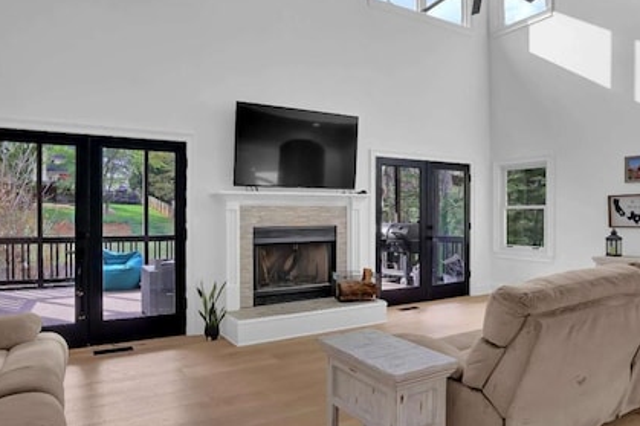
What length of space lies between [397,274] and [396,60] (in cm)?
300

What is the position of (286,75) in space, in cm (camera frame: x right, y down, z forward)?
(-41, -164, 540)

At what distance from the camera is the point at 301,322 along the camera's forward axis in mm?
4761

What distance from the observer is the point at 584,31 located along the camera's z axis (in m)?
6.04

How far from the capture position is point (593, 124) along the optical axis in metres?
5.95

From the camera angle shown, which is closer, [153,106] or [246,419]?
[246,419]

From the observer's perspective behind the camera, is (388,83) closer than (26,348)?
No

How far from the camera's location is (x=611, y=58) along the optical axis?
5756mm

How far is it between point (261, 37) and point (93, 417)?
13.9 ft

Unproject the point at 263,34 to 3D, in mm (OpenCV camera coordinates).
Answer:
(-663, -2066, 5242)

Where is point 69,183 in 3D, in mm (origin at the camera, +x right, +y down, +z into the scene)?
(-2412, -275, 4240)

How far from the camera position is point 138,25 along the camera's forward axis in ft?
14.8

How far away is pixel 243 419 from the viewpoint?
276cm

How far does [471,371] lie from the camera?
6.72ft

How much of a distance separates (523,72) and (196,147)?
4919 millimetres

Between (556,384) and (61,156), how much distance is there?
14.3 feet

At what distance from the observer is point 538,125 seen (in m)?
6.55

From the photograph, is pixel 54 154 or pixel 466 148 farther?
pixel 466 148

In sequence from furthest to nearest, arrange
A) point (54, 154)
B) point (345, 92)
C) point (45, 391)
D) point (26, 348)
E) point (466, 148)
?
1. point (466, 148)
2. point (345, 92)
3. point (54, 154)
4. point (26, 348)
5. point (45, 391)

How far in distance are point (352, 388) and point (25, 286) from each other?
137 inches

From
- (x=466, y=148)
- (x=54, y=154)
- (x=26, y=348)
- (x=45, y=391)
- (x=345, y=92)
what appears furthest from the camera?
(x=466, y=148)

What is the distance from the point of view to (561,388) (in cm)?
213

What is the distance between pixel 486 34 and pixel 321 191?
404 cm
